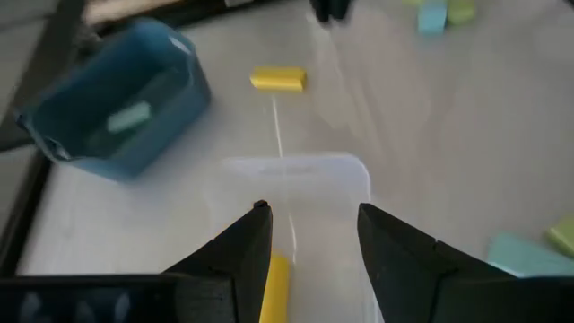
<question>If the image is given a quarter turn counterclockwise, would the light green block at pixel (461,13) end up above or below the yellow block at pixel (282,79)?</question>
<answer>Above.</answer>
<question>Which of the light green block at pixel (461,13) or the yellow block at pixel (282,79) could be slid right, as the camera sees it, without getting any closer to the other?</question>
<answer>The light green block.</answer>
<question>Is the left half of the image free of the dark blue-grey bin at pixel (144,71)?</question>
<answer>No.</answer>
